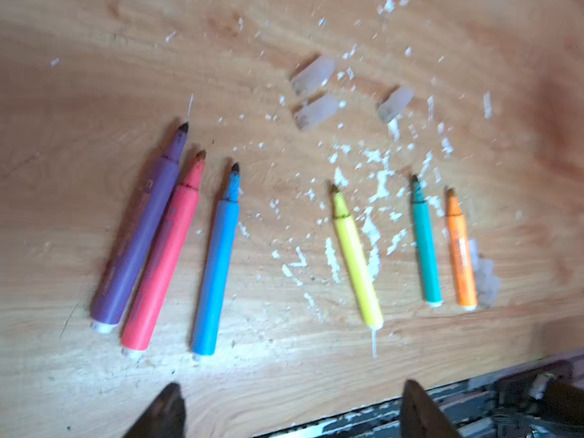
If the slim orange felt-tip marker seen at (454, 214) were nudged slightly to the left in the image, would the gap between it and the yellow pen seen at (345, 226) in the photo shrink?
yes
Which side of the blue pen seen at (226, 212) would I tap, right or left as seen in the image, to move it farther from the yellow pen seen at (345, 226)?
right
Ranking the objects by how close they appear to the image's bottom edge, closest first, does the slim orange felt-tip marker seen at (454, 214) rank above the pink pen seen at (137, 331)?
no
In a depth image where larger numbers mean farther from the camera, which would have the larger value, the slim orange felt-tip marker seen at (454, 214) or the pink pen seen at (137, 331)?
the slim orange felt-tip marker
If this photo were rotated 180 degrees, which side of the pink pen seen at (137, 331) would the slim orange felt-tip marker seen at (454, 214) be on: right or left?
left
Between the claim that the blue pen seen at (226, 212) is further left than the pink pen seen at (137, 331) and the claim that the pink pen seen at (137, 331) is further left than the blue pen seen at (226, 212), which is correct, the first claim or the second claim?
the second claim
